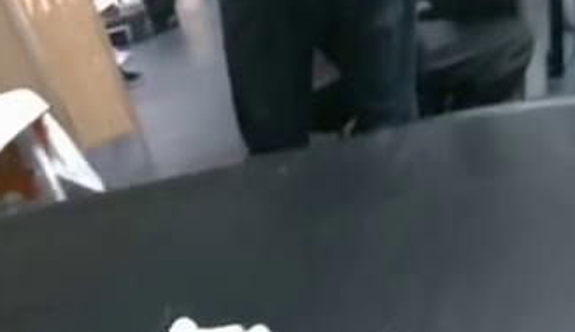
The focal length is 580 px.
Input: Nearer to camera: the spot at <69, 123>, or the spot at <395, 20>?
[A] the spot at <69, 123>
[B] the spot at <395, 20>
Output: [B] the spot at <395, 20>
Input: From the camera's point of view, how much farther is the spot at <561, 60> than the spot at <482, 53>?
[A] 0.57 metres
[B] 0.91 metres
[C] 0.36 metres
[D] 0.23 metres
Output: [B] 0.91 metres
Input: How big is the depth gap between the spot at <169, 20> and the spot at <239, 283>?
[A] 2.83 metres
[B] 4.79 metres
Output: [B] 4.79 metres
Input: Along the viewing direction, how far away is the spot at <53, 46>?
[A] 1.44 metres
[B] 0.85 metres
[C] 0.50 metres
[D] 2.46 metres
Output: [D] 2.46 metres
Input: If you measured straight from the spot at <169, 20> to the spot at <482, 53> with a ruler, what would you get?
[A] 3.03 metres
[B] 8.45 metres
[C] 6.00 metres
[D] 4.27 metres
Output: [D] 4.27 metres
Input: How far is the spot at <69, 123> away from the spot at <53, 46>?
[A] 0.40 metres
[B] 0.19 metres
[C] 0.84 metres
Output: [A] 0.40 metres
